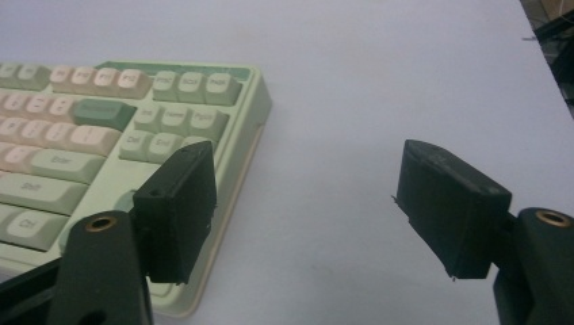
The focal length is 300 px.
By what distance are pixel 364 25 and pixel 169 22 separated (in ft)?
0.67

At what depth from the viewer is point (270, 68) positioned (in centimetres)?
25.0

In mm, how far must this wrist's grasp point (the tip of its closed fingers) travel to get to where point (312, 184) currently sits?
69

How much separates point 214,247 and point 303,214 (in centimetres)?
5.2

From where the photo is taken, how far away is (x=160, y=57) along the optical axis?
0.28 m

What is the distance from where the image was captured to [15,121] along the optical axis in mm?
190

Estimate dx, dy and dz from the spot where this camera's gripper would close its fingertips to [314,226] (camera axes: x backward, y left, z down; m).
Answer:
(-0.052, -0.007, 0.029)

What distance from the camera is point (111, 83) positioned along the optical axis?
195 millimetres

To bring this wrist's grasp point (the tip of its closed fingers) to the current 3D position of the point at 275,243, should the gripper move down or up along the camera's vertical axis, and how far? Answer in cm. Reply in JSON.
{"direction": "down", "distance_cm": 3.8}

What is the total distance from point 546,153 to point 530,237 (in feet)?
0.51

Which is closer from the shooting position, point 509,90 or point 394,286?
point 394,286

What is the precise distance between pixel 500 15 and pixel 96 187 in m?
0.34

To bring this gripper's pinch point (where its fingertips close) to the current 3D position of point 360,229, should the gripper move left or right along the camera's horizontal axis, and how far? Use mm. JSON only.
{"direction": "right", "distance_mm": 32}

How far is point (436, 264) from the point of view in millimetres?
145

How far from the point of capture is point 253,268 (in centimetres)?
15.5

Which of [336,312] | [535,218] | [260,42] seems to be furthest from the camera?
[260,42]

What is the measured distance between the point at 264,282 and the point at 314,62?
178mm

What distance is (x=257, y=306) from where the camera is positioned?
144mm

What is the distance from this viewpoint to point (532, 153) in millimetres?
175

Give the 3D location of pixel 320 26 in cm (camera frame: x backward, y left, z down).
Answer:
(-27.9, -3.2, -12.9)

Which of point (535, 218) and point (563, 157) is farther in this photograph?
point (563, 157)

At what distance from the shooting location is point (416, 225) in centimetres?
9.1

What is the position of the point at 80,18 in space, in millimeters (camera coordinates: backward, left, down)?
(-347, 245, -171)

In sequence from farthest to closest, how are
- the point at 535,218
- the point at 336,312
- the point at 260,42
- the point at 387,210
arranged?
1. the point at 260,42
2. the point at 387,210
3. the point at 336,312
4. the point at 535,218

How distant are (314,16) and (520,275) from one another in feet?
0.93

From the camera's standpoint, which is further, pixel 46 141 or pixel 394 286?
pixel 46 141

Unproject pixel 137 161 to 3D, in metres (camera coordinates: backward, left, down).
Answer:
(-0.168, 0.085, 0.000)
